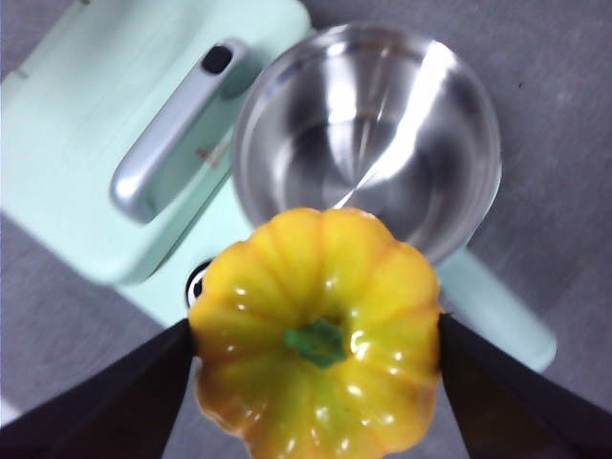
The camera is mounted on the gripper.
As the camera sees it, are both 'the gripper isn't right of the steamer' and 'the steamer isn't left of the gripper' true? Yes.
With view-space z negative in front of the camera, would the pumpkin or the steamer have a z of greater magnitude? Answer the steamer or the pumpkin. The steamer.
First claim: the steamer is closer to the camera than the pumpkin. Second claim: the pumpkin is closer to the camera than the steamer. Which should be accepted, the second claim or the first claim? The second claim.
